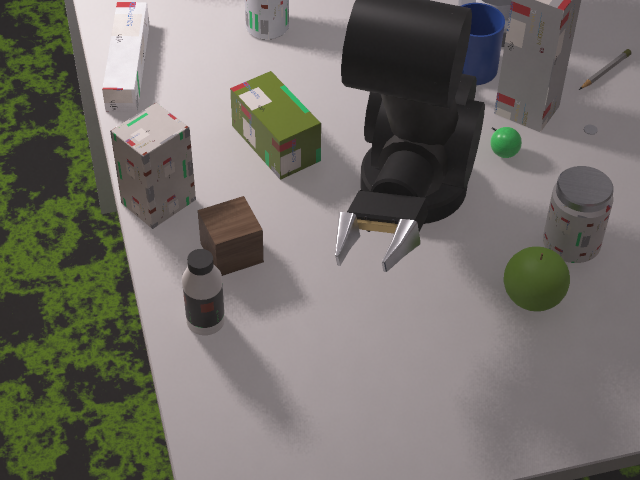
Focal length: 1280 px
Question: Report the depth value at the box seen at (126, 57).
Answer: Maybe 1.83 meters.

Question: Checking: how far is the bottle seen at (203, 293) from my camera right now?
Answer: Roughly 1.50 meters.

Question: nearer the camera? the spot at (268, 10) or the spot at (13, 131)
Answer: The spot at (268, 10), by the look of it.

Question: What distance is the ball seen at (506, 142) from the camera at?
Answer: 1.74 meters, roughly.

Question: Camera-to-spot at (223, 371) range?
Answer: Somewhere near 1.52 meters.

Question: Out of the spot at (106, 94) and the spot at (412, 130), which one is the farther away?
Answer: The spot at (106, 94) is deeper.

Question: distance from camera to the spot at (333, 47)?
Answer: Approximately 1.92 meters.

